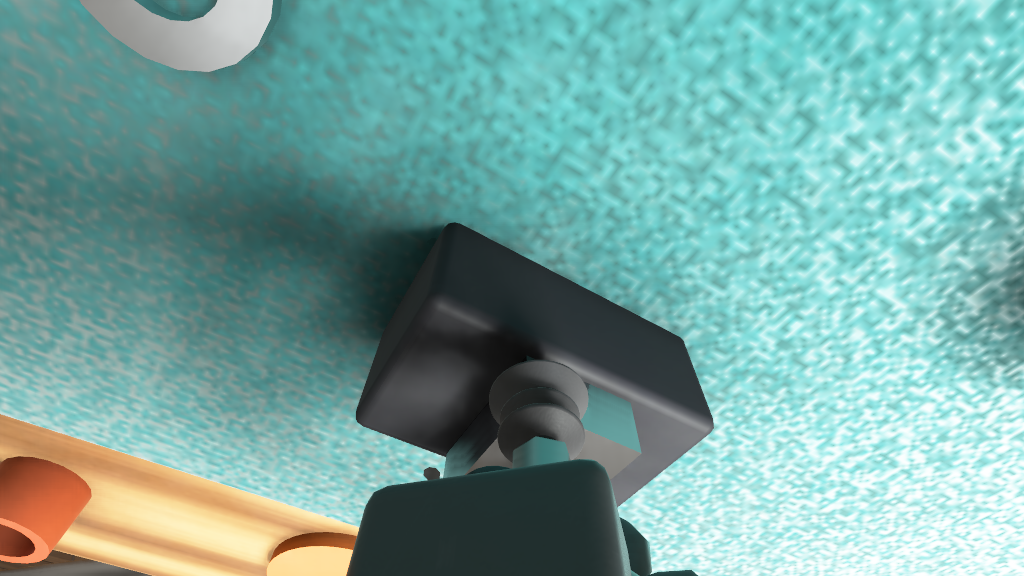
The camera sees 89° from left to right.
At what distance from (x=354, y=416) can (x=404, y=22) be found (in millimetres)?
157

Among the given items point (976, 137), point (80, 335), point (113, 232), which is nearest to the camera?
point (976, 137)

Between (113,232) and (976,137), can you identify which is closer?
(976,137)

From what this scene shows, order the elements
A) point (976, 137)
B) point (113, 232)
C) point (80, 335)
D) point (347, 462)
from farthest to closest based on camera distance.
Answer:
point (347, 462), point (80, 335), point (113, 232), point (976, 137)

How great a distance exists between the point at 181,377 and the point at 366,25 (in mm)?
162

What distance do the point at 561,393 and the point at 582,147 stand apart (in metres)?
0.07

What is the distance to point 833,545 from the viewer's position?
0.27 metres

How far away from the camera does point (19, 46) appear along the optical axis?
0.462ft

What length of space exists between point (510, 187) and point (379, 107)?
0.04 meters

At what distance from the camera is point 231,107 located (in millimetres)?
149

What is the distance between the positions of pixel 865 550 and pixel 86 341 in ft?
1.24

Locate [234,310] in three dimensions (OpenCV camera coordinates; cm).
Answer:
(-10.2, 0.8, 19.1)

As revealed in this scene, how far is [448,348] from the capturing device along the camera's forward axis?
0.14 m

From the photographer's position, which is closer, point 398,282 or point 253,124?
point 253,124

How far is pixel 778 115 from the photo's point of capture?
0.15 m

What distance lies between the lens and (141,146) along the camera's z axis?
156 mm

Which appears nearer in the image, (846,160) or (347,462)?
(846,160)

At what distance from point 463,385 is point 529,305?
0.100ft

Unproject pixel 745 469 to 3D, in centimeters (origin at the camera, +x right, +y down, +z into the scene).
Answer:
(10.7, 8.3, 23.9)

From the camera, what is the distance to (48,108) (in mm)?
150

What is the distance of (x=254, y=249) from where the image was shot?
0.18 metres

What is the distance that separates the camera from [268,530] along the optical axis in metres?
0.29

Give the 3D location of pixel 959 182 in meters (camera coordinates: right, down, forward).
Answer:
(0.135, -0.032, 0.157)
